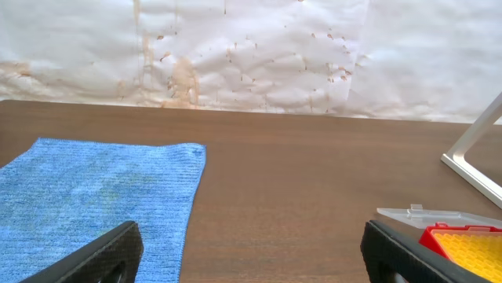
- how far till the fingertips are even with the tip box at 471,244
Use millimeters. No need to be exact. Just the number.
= 113
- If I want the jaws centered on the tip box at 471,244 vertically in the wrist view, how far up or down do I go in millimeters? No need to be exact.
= 118 down
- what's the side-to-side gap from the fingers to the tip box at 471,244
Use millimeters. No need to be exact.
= 206 to the right
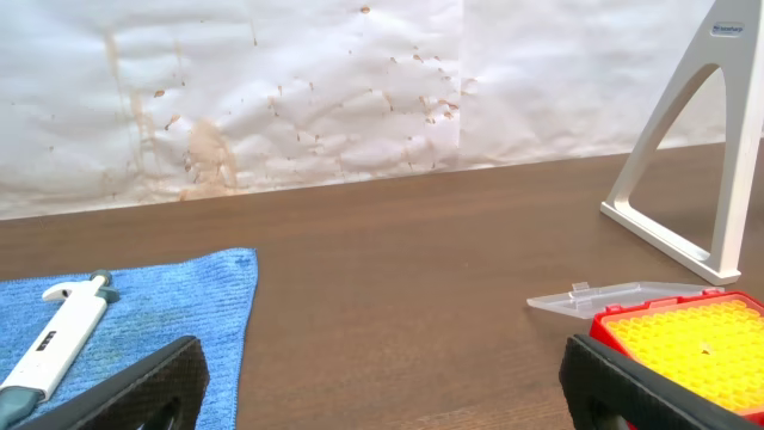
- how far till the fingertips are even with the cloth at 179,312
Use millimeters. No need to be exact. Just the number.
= 204
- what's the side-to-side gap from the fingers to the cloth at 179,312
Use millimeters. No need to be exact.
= 199 to the left
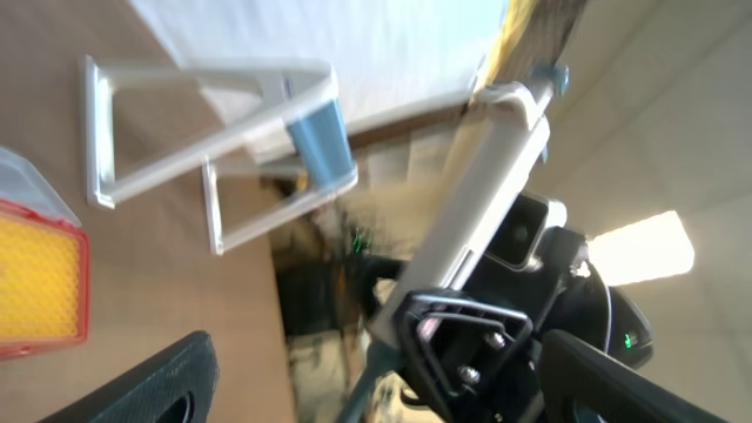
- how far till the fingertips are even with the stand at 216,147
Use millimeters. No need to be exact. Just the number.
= 315
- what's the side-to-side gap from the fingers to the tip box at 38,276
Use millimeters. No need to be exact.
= 224 to the left
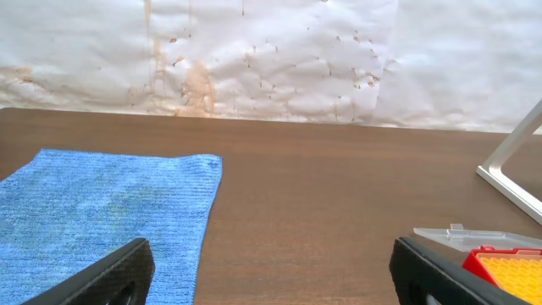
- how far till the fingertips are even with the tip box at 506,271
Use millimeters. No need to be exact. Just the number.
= 105
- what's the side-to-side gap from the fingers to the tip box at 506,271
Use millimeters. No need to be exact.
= 199 to the right
